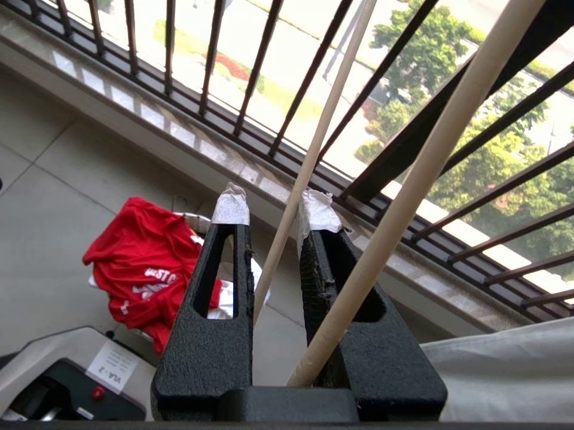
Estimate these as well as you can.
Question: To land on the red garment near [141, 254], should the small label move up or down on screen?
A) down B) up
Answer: B

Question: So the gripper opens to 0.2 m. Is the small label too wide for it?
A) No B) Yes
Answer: A

